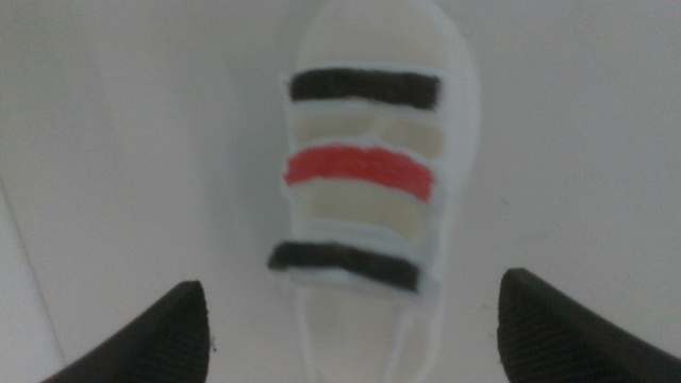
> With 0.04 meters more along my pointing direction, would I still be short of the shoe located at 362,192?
no
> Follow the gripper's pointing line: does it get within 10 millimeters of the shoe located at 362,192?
no
